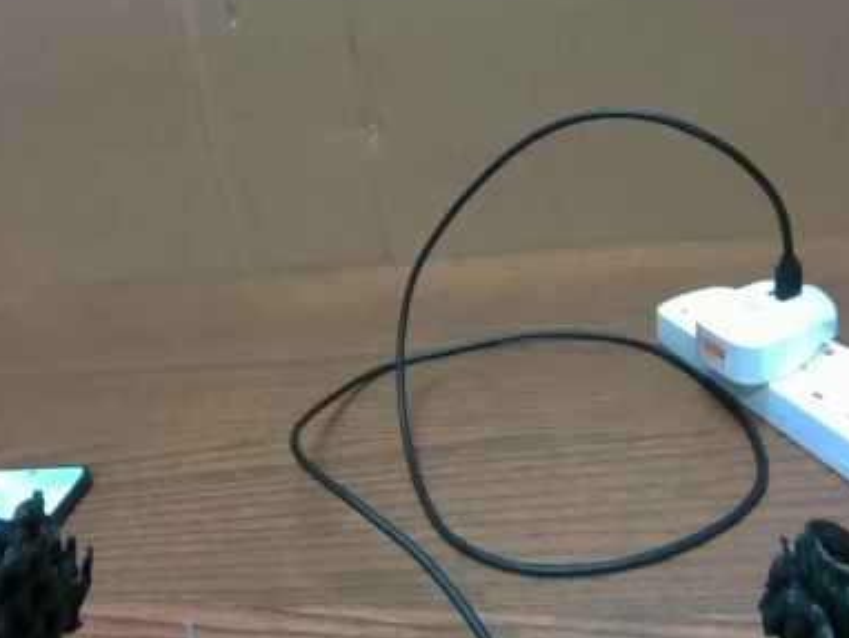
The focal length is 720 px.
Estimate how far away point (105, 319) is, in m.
0.640
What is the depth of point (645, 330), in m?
0.490
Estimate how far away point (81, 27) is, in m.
0.615
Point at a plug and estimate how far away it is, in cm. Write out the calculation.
Position in the image: (763, 336)
Endpoints: (699, 341), (835, 322)
Size in the image = sqrt((835 - 699)^2 + (341 - 322)^2) = 137 px
Real size ≈ 7.0 cm
Depth = focal length * real size / size in the image = 720 * 7.0 / 137 = 36.8 cm
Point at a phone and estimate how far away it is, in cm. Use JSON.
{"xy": [1, 490], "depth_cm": 41.6}
